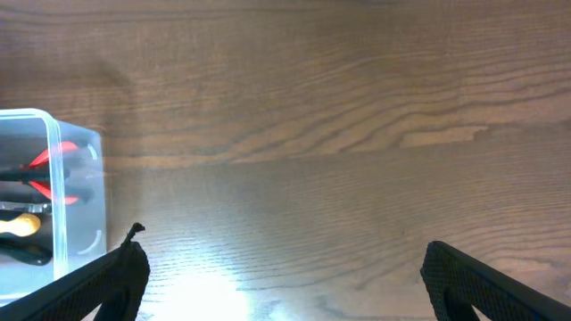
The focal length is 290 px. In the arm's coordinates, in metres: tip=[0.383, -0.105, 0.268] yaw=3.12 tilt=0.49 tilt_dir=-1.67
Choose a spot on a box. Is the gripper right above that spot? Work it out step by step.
Box: pixel (72, 234)
Where the gripper would land: (275, 198)
Offset right in the picture ≈ -0.212 m
Offset up in the picture ≈ -0.035 m
Picture right, in the arm's axes = (cos(yaw), sin(yaw)) = (cos(3.12), sin(3.12)) = (-1.000, 0.022)
Picture up, in the arm's axes = (-sin(yaw), cos(yaw)) = (-0.022, -1.000)
Move = offset right · picture right + offset up · picture up = -0.212 · (-1.000, 0.022) + (-0.035) · (-0.022, -1.000) = (0.213, 0.030) m
Target = tip + move = (0.383, -0.105) + (0.213, 0.030) = (0.596, -0.075) m
Distance to move = √(0.213² + 0.030²) = 0.215 m
Lined up (within 0.02 m)? 0.215 ≥ 0.02, so no
